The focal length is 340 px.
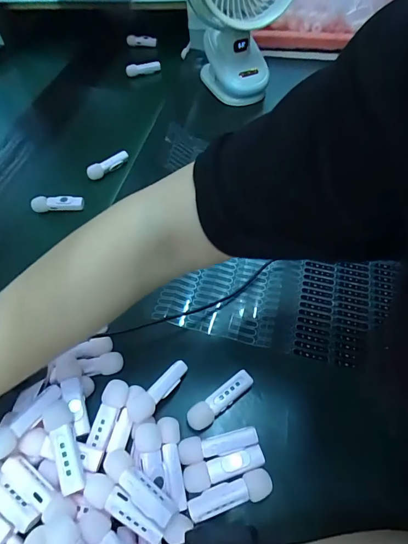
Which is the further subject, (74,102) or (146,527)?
(74,102)

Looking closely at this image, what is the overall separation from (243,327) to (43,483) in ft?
0.677

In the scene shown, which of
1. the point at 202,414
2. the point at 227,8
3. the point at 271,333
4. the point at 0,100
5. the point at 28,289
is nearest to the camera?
the point at 28,289

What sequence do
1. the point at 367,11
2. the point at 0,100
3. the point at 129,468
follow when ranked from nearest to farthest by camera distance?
the point at 129,468, the point at 367,11, the point at 0,100

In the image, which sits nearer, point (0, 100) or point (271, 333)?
point (271, 333)

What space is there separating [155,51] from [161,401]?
764 mm

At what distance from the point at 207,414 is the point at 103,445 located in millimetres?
86

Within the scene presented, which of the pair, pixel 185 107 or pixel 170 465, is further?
pixel 185 107

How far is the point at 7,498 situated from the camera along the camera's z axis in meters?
0.242

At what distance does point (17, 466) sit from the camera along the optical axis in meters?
0.250

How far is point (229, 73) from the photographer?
54.4 cm

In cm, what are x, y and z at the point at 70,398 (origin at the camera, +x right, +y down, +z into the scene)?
(-10.8, 10.3, 27.9)

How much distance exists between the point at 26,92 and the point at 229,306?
2.669 feet

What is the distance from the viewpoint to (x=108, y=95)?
74.3cm

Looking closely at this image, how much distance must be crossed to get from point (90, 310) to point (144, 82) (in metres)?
0.605

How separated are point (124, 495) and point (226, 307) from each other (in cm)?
18.6

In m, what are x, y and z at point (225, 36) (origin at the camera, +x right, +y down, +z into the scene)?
(0.033, -0.365, 0.533)

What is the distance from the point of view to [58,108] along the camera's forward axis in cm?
81.4

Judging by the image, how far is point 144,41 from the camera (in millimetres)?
726

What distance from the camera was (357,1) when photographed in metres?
0.612

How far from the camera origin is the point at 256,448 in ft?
0.893

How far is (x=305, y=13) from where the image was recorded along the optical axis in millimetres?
642

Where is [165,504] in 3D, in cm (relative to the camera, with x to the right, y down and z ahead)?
(-2.6, 15.6, 23.0)
